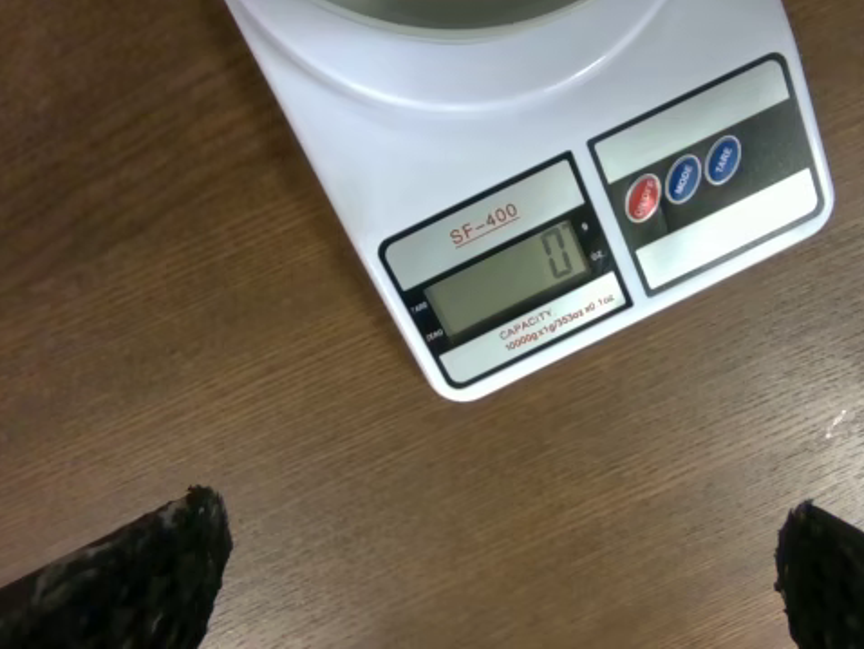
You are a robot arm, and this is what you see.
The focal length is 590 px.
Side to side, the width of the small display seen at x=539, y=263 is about 1.8 cm.
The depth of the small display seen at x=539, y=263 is 19.0 cm.
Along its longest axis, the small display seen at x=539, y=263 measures 5.1 cm.
